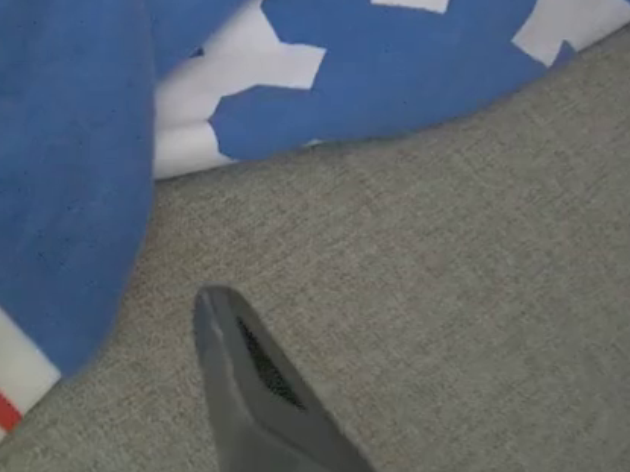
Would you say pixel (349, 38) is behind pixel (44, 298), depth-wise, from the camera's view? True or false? true
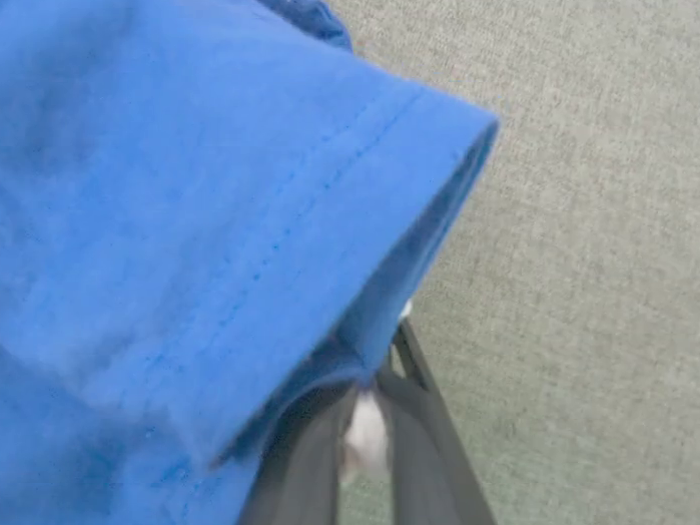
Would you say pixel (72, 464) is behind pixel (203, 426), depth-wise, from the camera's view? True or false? true
